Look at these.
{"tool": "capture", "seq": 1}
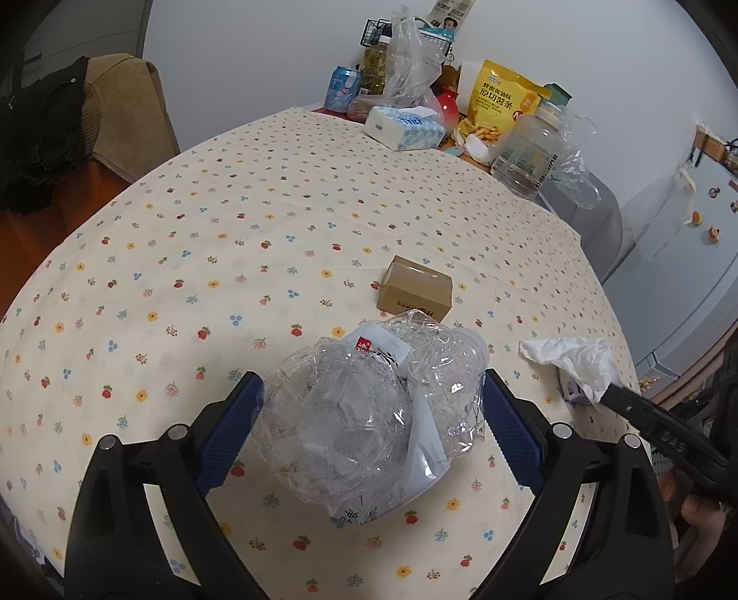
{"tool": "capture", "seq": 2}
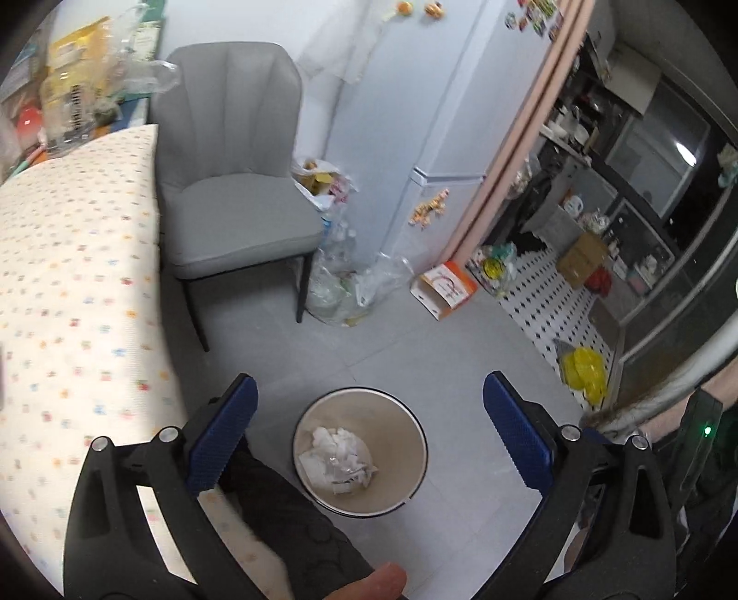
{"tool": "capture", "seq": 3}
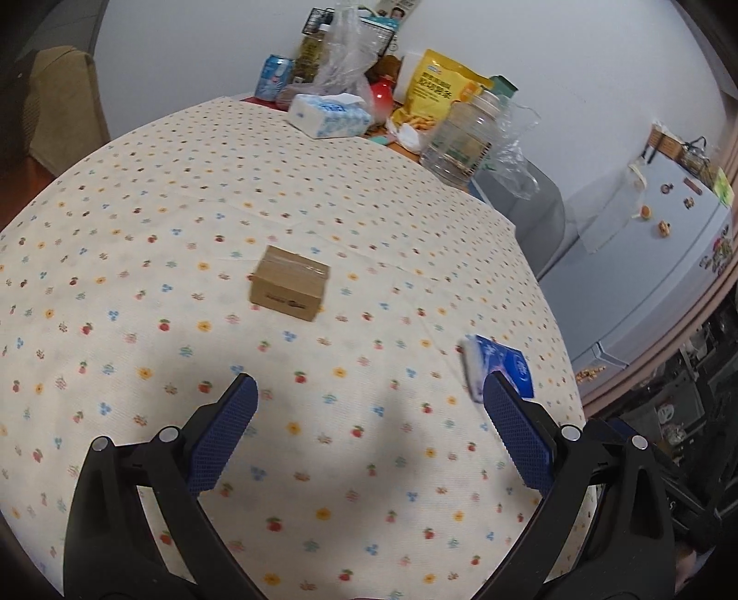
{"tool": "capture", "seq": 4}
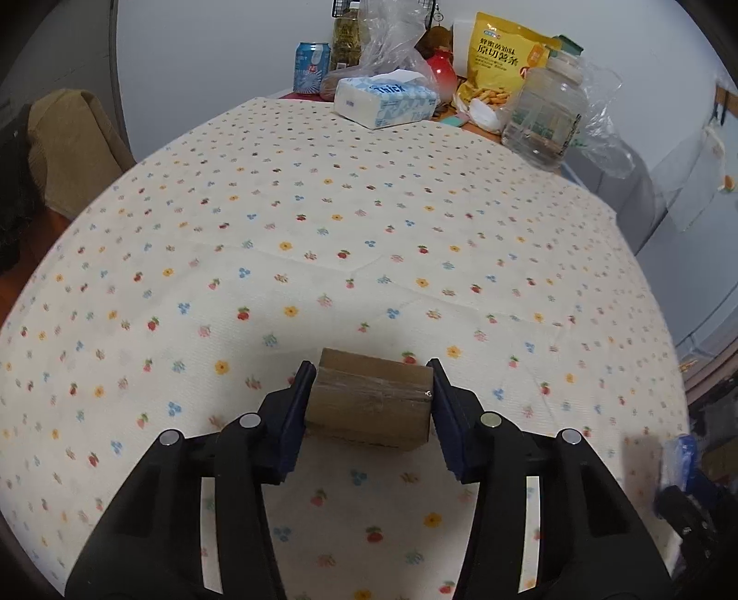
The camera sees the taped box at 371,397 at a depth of 3.9 in.
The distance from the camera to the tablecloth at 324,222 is 7.7 in.
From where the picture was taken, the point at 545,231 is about 9.9 in away.
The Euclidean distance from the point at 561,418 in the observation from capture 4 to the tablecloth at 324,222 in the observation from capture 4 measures 8.1 in.
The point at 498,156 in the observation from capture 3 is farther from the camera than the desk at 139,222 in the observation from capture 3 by 14.8 in.
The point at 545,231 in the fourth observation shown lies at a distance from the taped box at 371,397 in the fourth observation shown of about 10.3 in.
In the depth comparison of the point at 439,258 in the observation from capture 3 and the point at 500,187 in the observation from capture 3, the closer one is the point at 439,258 in the observation from capture 3.
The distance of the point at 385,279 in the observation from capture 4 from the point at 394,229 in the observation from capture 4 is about 2.0 in.
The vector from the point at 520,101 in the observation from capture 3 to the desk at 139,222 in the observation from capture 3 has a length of 45.0 in.
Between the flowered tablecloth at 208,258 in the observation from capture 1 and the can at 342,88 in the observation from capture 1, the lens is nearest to the flowered tablecloth.
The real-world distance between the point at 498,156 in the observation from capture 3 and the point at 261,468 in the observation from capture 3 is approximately 27.2 in.
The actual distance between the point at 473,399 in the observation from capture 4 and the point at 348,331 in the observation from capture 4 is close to 3.0 in.
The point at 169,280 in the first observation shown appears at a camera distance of 6.3 in.
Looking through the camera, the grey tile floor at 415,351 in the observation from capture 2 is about 44.3 in away.
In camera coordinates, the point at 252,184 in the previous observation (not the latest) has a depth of 10.4 in.
